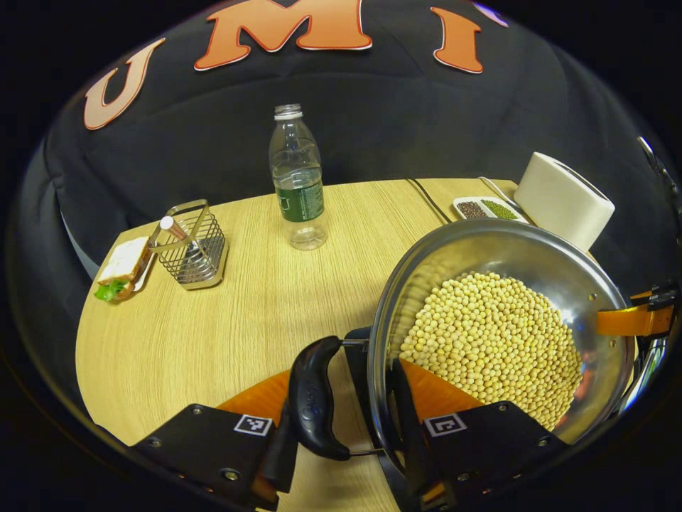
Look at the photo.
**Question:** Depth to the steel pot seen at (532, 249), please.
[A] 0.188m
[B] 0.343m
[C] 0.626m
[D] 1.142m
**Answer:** A

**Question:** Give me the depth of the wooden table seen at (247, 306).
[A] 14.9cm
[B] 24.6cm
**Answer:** B

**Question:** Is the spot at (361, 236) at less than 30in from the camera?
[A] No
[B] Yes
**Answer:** B

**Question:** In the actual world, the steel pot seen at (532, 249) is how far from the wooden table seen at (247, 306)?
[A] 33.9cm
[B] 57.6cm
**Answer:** A

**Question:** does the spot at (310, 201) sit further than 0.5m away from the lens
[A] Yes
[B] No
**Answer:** B

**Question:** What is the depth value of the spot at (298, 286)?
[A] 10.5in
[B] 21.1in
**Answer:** A

